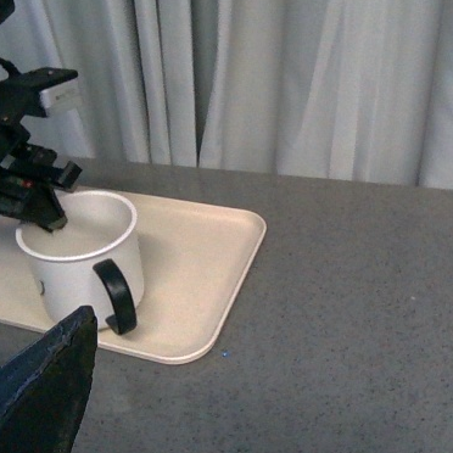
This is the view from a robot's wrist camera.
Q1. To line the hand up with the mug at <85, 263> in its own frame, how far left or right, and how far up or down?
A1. left by 139 mm; down by 146 mm

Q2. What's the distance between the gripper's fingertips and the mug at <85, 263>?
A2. 300 mm

